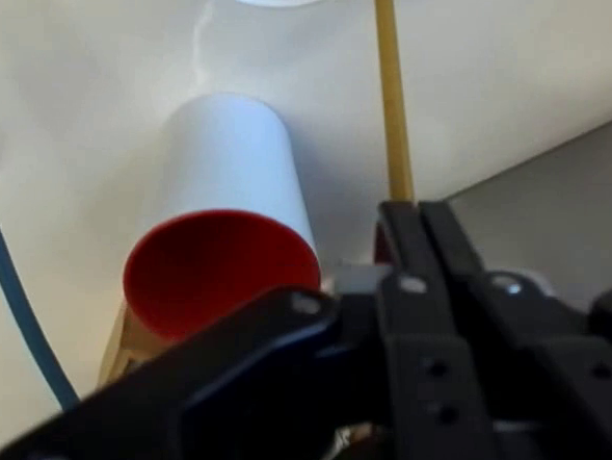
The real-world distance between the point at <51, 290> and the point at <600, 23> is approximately 36.5 cm.
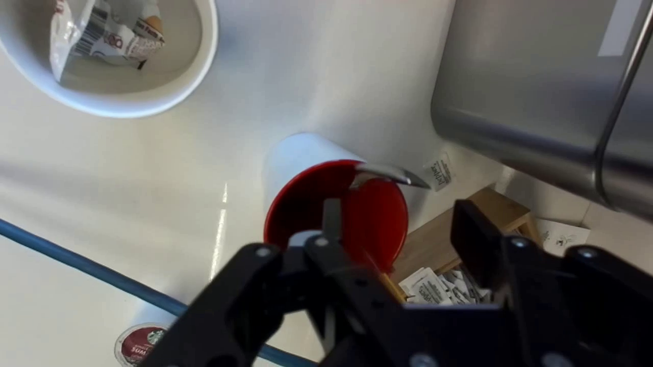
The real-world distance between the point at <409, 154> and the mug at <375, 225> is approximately 11.4 cm.
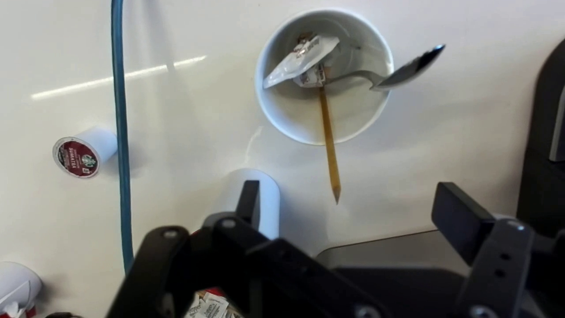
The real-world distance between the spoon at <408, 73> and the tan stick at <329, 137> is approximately 8.1 cm.
